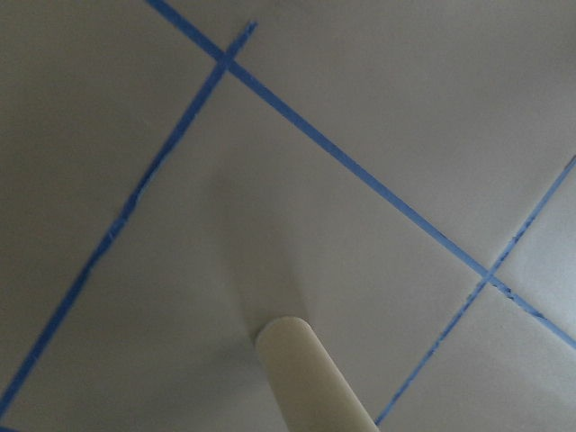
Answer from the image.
### Calculate the distance from the point at (255, 251) to the point located at (310, 382).
13.5 cm

### Work out how far the point at (255, 251) is from the camera's viewpoint.
42.6 cm

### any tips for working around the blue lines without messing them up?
Keep the tool just clear of the surface when crossing the blue lines so it doesn't scrape or smudge them.

### What's the camera's distance to the point located at (310, 382)?
37.1 cm

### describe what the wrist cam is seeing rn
The camera is looking at a plain greyish surface marked with blue lines that cross each other. A pale, rounded rod-like piece reaches in from the bottom edge. The lighting is dim, and the left side is darker than the right.

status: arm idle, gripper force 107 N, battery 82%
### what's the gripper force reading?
The gripper force is 107 N.

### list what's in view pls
A greyish surface, several crossing blue lines, and a pale rod-like piece with a rounded tip.

